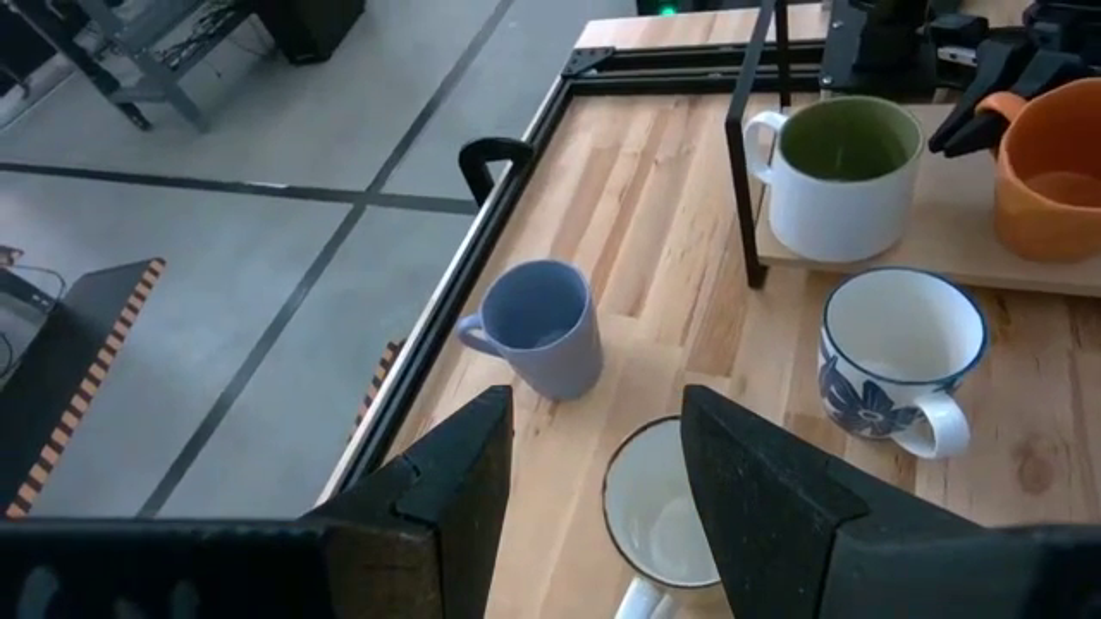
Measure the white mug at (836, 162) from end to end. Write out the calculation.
True span ~ 12.4 cm
Edges: (824, 99), (856, 260)
Span in the image = sqrt((856 - 824)**2 + (260 - 99)**2) = 164 px
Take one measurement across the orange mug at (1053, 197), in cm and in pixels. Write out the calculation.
True span ~ 11.4 cm
Edges: (1039, 97), (1063, 262)
Span in the image = sqrt((1063 - 1039)**2 + (262 - 97)**2) = 167 px
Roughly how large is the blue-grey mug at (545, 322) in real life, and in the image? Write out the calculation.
True span ~ 11.2 cm
Edges: (491, 287), (603, 361)
Span in the image = sqrt((603 - 491)**2 + (361 - 287)**2) = 134 px
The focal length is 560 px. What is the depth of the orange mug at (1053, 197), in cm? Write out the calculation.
Depth = focal length * true span / span in the image = 560 * 11.4 / 167 = 38.2 cm
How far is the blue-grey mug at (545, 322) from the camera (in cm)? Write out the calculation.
Depth = focal length * true span / span in the image = 560 * 11.2 / 134 = 46.8 cm
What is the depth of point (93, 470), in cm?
182.8
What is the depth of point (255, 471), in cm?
163.3
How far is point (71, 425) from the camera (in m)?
1.962
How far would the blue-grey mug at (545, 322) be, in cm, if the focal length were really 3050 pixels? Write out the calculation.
Depth = focal length * true span / span in the image = 3050 * 11.2 / 134 = 254.9 cm
